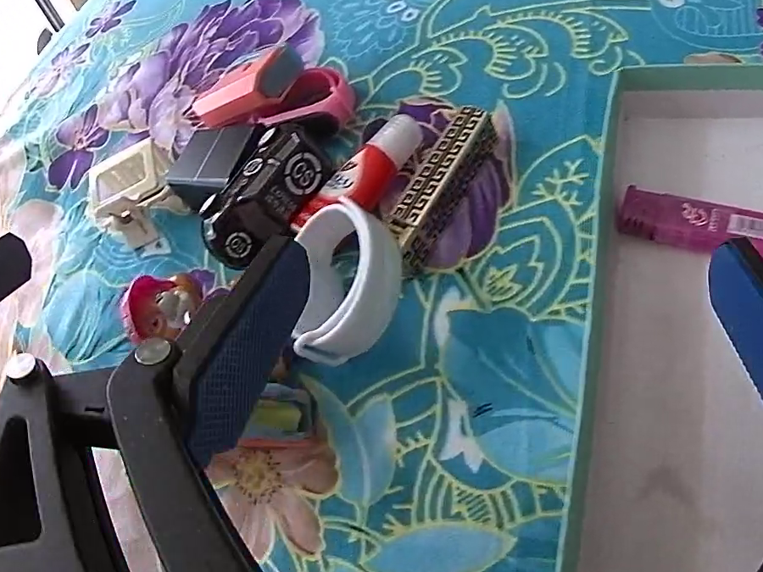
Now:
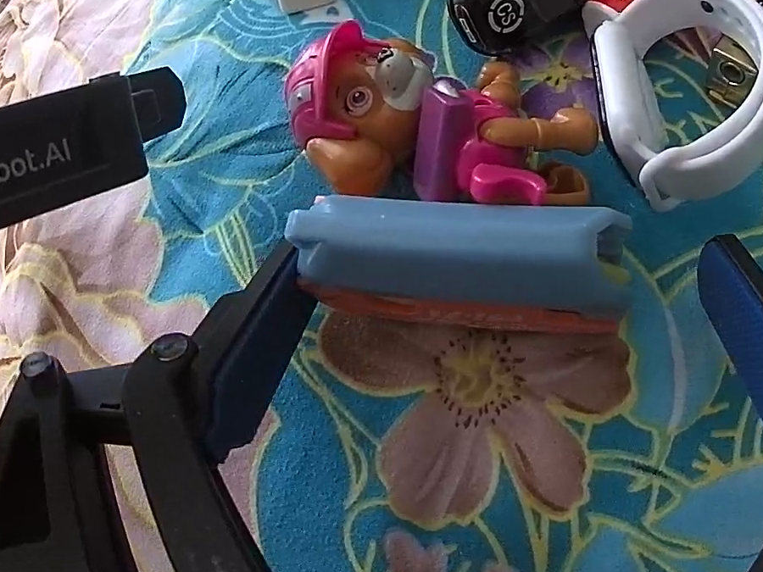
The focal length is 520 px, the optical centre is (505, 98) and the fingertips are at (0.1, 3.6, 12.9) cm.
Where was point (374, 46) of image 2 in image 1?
[157, 286]
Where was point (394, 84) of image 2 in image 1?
[168, 313]
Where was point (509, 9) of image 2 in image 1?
[239, 242]
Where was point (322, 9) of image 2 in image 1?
[153, 244]
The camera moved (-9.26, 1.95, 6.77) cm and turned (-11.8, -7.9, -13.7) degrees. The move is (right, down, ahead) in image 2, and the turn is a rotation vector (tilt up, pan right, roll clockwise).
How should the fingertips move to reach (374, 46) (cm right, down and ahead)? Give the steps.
Match in image 1: (157, 286)
Lens distortion: too large to triangulate
Estimated depth ≈ 12.4 cm
Right of the camera = (x - centre x) * depth / focal length = (374 - 505) * 12.4 / 520 = -3.1 cm
Down from the camera = (y - centre y) * depth / focal length = (46 - 98) * 12.4 / 520 = -1.2 cm
From the fingertips = (right, down, depth) - fingertips = (-3.1, -1.2, 12.4) - (0.1, 3.6, 12.9) = (-3.2, -4.8, -0.5) cm
Between the fingers? no
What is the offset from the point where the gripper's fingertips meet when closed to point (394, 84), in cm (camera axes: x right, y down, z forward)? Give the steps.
Match in image 1: (168, 313)
Lens distortion: too large to triangulate
Estimated depth ≈ 11.9 cm
Right of the camera = (x - centre x) * depth / focal length = (394 - 505) * 11.9 / 520 = -2.5 cm
Down from the camera = (y - centre y) * depth / focal length = (84 - 98) * 11.9 / 520 = -0.3 cm
From the fingertips = (right, down, depth) - fingertips = (-2.5, -0.3, 11.9) - (0.1, 3.6, 12.9) = (-2.6, -3.9, -1.0) cm
Between the fingers? no
